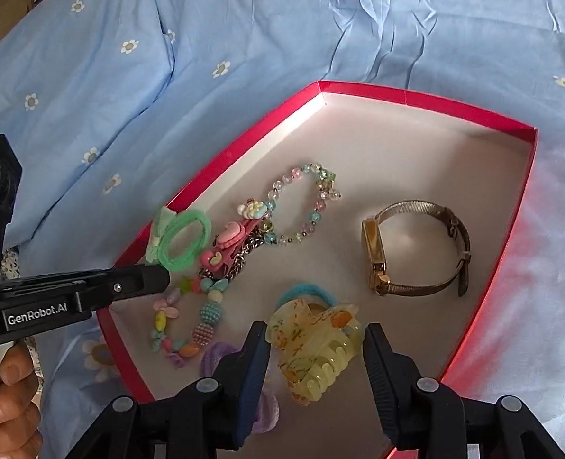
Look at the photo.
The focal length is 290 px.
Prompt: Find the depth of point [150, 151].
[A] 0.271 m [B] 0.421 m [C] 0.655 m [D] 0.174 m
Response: B

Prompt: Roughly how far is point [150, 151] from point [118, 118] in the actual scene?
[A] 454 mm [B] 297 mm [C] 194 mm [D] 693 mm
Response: B

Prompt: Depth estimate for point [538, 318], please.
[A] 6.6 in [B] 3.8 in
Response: B

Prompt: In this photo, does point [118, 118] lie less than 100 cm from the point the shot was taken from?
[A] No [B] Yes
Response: B

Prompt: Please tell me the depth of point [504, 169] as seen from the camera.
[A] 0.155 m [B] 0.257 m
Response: A

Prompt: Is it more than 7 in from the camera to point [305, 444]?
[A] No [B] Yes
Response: A

